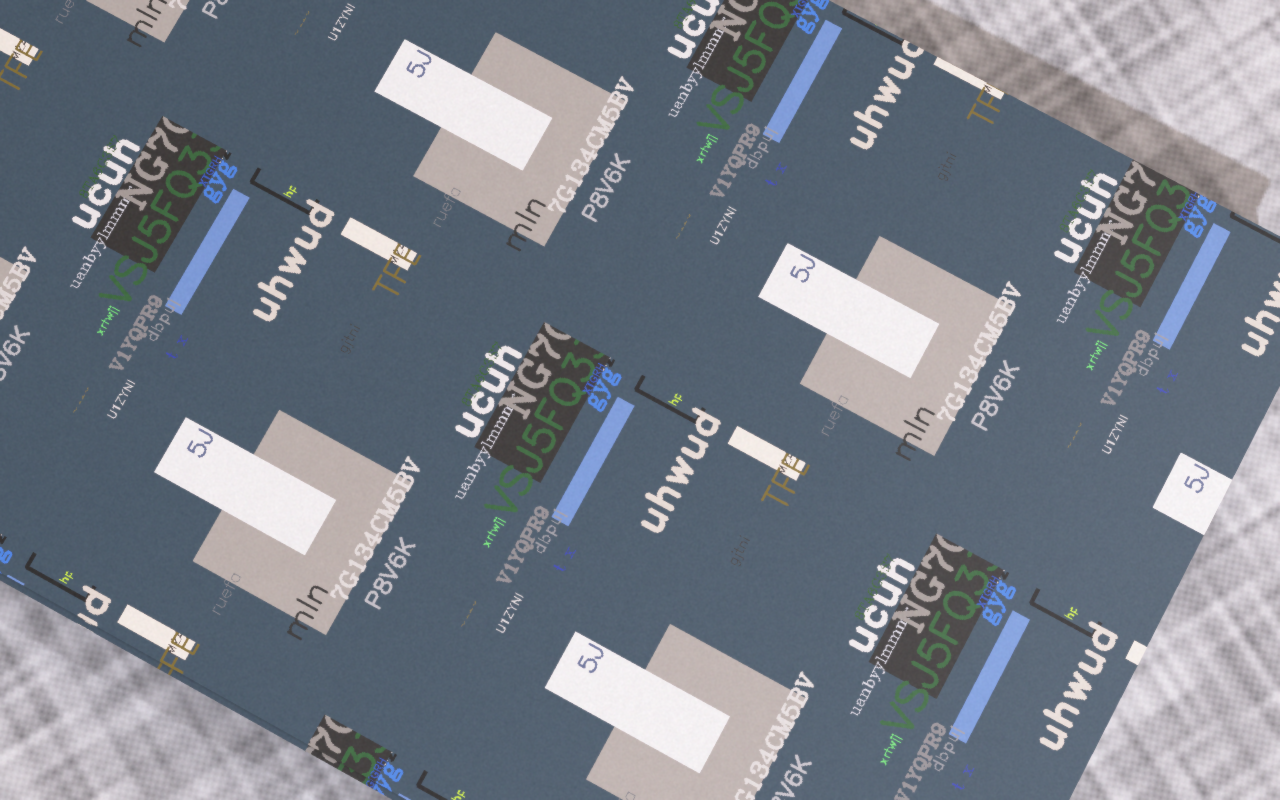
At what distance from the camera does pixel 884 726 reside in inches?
10.42

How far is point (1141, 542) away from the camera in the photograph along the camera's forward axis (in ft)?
0.879

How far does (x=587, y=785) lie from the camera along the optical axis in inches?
10.38

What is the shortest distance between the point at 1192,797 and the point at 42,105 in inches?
7.21

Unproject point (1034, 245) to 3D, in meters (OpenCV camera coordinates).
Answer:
(0.052, -0.020, 0.273)

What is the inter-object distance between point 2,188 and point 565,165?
75 millimetres

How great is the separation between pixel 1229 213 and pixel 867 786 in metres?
0.090

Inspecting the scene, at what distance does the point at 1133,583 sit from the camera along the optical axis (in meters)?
0.267

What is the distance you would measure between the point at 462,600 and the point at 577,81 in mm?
71

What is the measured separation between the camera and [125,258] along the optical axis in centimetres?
27.3

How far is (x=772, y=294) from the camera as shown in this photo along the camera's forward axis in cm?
27.2

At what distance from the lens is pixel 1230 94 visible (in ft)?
0.980

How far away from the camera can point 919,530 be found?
0.268 metres

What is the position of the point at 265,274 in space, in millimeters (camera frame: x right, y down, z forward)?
(-50, -17, 273)

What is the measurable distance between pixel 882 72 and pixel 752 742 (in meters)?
0.091

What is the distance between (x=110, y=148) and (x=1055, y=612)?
13.9 cm

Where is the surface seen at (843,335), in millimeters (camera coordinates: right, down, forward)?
(27, -9, 271)

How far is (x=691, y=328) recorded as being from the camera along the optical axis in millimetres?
272
